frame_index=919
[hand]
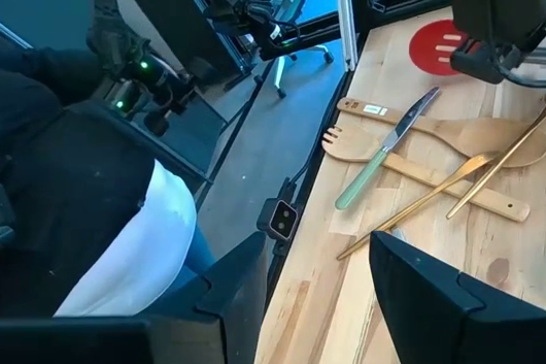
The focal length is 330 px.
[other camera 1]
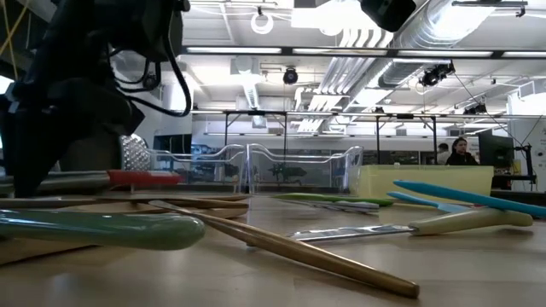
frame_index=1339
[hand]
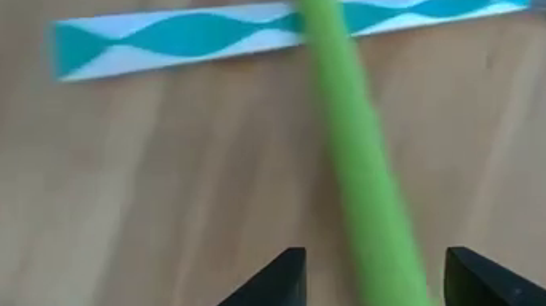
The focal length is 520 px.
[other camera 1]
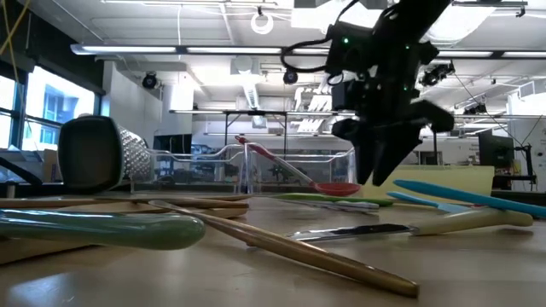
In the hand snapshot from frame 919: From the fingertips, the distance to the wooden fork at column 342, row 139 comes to 422 millimetres.
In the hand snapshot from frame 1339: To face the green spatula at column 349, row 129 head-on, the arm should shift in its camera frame up.
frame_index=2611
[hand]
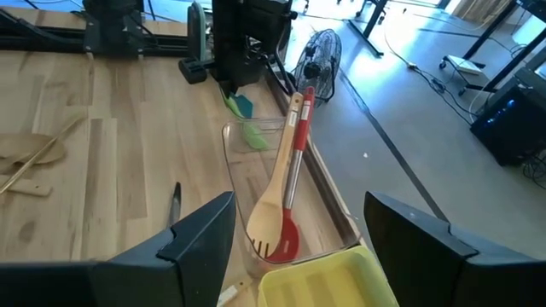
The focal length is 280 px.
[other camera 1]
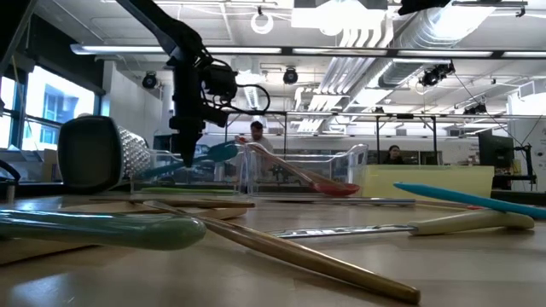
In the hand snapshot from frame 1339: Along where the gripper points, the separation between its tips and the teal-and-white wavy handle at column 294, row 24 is 40 millimetres.
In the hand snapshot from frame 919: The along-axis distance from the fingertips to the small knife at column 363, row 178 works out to 318 millimetres.
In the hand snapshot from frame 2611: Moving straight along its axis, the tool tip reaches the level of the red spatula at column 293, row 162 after 359 millimetres.
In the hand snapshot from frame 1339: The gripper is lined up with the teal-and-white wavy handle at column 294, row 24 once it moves 20 millimetres to the left and 46 millimetres up.
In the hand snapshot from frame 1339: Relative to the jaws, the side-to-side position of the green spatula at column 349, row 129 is 6 millimetres to the left.
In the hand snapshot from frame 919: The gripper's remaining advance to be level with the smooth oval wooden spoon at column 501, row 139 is 271 millimetres.
